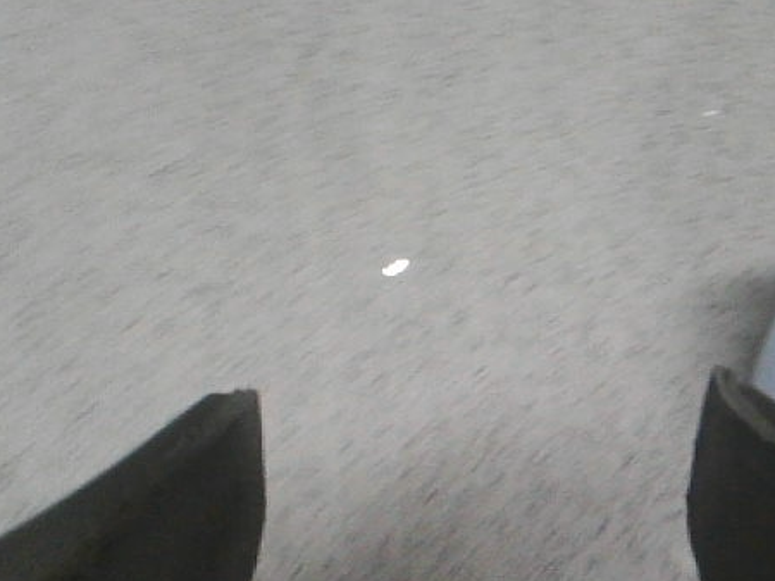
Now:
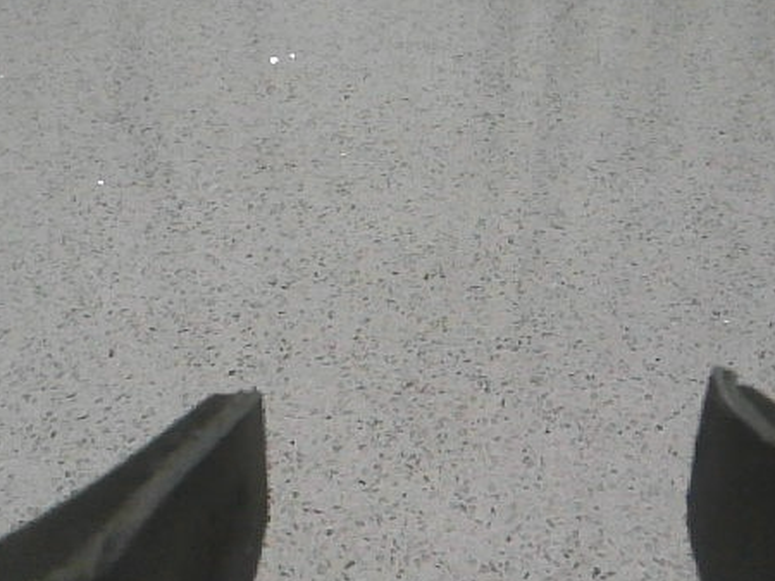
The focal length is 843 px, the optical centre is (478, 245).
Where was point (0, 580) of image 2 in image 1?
on the gripper
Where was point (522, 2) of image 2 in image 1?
[247, 49]
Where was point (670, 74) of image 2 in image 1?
[446, 173]
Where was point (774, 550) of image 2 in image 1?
on the gripper
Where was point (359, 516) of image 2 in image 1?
out of view
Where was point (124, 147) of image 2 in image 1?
out of view
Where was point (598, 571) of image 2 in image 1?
out of view
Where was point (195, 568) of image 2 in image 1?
on the gripper
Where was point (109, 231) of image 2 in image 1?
out of view
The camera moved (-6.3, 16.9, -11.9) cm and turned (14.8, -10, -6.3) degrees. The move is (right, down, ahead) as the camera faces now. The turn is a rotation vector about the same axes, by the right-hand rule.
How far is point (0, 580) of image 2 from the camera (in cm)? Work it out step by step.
Match in image 1: it moves with the camera, so can't triangulate
Depth ~ 6.7 cm
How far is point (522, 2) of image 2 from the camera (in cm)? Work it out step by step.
Match in image 1: (247, 49)
Lens distortion: small
With the camera's turn undone = (247, 49) rotated by (-14.8, 10, 6.3) degrees = (414, 258)
Disparity in y = 258 - 2 = 256 px
Pixels from centre = 258 - 245 = 13 px
Depth = (focal length * move down - pixels from centre * move ahead) / disparity = (843 * 16.9 - 13 * (-11.9)) / 256 = (14246.7 - (-154.7)) / 256 = 14401.4 / 256 = 56.3 cm
